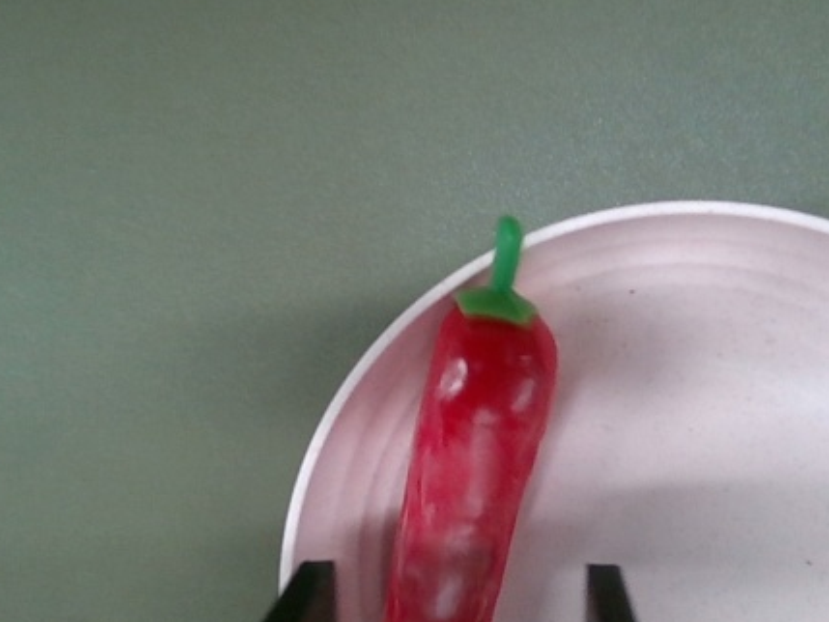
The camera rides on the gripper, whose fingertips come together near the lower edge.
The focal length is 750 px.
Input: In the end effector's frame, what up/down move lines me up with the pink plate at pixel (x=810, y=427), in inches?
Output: Up 1.3 in.
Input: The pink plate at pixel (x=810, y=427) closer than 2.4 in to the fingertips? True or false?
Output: false
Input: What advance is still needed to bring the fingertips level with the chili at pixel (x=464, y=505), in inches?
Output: Approximately 0.6 in.
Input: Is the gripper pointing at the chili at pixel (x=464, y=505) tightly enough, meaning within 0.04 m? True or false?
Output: true
